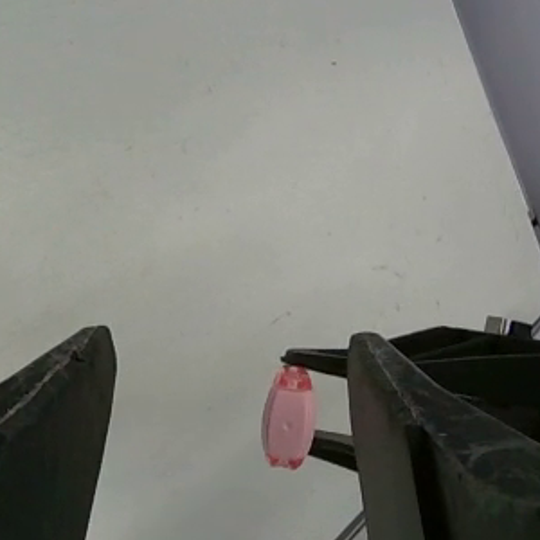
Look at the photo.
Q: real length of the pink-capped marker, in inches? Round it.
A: 1 in
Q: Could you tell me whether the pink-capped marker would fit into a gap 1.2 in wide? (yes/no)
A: Yes
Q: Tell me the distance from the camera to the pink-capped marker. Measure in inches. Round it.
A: 8 in
